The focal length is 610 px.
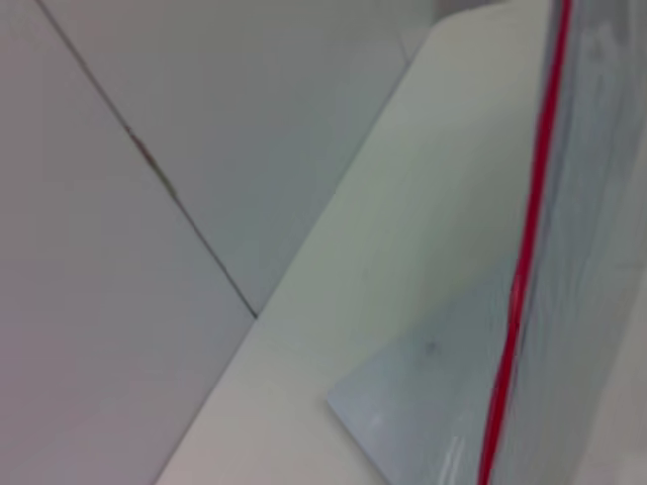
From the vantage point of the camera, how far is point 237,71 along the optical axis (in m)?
0.452

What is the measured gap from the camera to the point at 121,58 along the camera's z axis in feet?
1.199

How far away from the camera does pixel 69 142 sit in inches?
13.27

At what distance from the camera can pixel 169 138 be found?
39.8 centimetres

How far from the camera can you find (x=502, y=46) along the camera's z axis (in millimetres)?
653

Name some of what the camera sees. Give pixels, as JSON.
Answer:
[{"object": "zipper", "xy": [526, 254]}, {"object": "bag", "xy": [586, 304]}]

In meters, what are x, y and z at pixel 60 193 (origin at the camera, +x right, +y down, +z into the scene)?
(-0.137, -0.028, 0.333)

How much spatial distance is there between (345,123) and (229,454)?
1.083 feet

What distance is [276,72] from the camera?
493 millimetres

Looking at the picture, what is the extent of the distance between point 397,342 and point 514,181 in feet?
0.544

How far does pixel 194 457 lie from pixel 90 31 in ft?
0.855

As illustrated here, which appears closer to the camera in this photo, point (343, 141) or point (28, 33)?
point (28, 33)

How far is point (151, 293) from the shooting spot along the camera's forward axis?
1.270 ft

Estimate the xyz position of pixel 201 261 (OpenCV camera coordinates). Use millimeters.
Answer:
(-79, 11, 424)

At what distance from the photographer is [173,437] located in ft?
1.332

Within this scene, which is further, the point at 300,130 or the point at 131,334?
the point at 300,130

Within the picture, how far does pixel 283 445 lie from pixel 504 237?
20.1 centimetres

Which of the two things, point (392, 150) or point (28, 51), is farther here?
point (392, 150)
